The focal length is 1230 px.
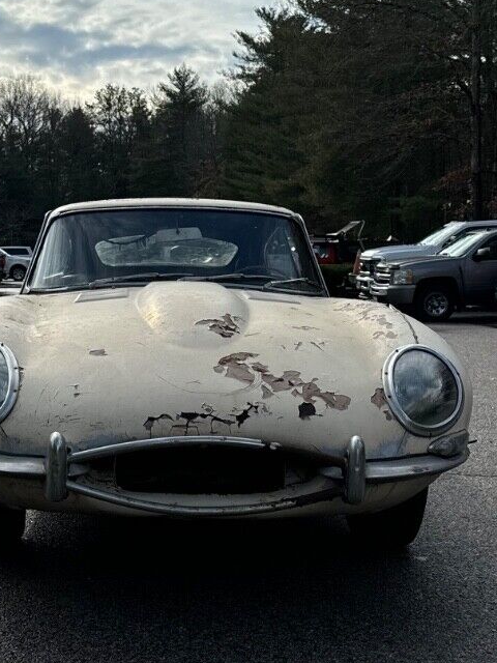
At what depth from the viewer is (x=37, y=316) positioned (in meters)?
4.75

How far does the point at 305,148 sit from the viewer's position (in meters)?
49.2

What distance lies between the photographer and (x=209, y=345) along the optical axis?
425cm

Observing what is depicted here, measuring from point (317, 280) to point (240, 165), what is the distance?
5971 cm

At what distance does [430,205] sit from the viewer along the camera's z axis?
151 ft

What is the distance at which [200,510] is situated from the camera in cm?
388

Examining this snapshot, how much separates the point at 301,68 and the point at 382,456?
147ft

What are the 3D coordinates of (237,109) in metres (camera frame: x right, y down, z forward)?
(-0.63, -11.71, 66.68)

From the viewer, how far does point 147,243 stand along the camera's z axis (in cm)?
573

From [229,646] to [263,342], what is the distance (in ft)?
3.65

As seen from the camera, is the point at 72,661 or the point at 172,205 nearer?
the point at 72,661

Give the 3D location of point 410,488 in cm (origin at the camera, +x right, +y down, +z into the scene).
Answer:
(54, 53, 415)

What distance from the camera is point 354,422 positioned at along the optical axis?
13.2 ft

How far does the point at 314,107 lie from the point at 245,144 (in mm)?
18447

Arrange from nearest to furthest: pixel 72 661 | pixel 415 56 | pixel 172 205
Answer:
pixel 72 661 → pixel 172 205 → pixel 415 56

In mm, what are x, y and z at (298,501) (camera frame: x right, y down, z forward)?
(160, 547, 3936)

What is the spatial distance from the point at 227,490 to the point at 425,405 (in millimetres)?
765

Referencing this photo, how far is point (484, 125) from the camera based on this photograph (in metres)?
40.7

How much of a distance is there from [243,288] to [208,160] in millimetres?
74888

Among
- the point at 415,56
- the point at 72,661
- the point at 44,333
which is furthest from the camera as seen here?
the point at 415,56

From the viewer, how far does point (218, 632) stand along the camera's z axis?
388cm
